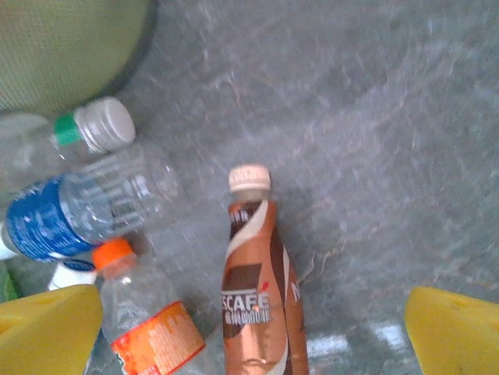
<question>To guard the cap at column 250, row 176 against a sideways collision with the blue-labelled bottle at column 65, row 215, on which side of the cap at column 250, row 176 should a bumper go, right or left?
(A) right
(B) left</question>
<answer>B</answer>
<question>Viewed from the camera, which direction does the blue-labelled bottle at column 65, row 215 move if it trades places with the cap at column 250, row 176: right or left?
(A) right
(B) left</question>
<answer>A</answer>
